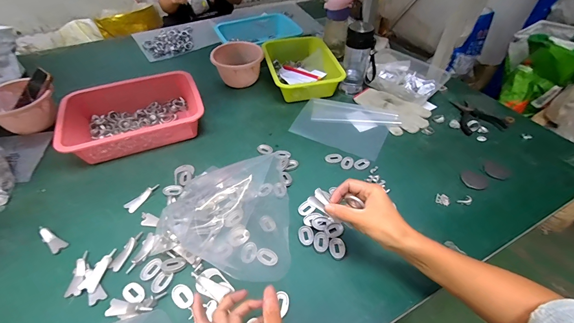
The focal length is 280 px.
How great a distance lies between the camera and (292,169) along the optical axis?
2.039ft

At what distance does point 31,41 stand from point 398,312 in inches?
88.41

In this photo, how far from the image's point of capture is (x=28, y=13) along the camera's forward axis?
1.68 metres

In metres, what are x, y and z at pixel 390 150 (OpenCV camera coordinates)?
(0.239, -0.025, 0.654)

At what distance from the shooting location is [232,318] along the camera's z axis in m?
0.34

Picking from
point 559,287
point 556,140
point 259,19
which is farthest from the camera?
point 559,287

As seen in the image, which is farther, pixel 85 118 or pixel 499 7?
pixel 499 7

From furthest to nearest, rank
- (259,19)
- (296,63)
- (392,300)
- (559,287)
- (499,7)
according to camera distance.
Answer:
1. (499,7)
2. (559,287)
3. (259,19)
4. (296,63)
5. (392,300)

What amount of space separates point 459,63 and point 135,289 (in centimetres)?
248.2

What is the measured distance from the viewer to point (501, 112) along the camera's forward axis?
74.3cm

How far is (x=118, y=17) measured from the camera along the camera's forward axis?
144.5 centimetres

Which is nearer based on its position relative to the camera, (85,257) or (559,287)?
(85,257)

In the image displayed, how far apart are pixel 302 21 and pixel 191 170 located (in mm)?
898

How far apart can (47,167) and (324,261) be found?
0.64 m

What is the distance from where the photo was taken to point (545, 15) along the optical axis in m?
1.56

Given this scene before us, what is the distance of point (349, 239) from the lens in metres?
0.50

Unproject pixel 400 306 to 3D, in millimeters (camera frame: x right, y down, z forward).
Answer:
(175, 223, 435)

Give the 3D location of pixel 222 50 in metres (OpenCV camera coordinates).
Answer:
(-0.194, -0.335, 0.858)

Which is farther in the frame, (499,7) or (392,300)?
(499,7)

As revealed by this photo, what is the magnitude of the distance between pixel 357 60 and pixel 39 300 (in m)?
0.90

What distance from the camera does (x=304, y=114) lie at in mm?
749

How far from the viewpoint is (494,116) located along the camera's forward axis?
0.73 m

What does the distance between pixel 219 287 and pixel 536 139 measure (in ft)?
2.57
